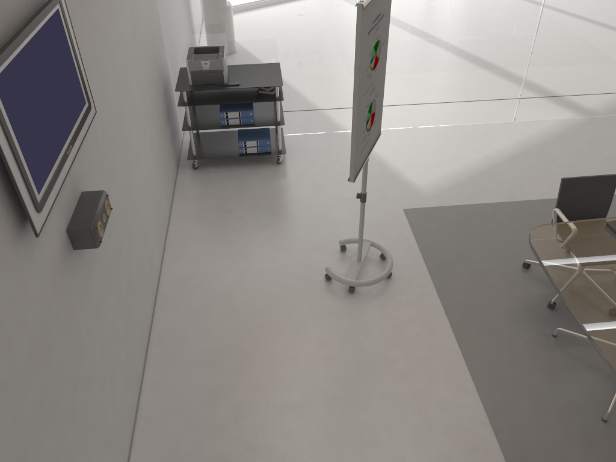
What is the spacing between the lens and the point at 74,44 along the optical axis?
8.09 feet

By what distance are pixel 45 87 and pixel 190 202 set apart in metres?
2.88

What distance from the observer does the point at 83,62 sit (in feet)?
8.95

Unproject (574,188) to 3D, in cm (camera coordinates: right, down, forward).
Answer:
(188, -30, 378)

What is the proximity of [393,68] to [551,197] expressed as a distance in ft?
6.71

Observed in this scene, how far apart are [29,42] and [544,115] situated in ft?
18.4

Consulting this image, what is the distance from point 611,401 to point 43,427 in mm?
3118

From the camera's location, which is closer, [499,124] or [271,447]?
[271,447]

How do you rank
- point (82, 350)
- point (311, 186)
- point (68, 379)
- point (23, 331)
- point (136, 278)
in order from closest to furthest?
1. point (23, 331)
2. point (68, 379)
3. point (82, 350)
4. point (136, 278)
5. point (311, 186)

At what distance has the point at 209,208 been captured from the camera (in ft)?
16.0

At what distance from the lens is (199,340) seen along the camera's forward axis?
12.0ft

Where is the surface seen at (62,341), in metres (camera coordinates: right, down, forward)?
(-1.02, 0.46, 2.21)

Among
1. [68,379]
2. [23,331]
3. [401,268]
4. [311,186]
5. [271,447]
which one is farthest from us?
[311,186]

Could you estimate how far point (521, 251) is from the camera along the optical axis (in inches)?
171

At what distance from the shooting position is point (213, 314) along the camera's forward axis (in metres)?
3.85

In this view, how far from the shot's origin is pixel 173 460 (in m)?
3.00

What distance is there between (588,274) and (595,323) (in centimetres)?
39

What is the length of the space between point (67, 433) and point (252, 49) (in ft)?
13.4

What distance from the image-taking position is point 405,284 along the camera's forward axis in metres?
4.06

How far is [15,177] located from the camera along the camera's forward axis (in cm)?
179

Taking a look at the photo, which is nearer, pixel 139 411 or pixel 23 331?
pixel 23 331

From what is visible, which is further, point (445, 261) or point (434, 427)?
point (445, 261)

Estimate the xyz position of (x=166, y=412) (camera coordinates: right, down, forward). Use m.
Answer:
(-0.85, 1.10, 3.23)
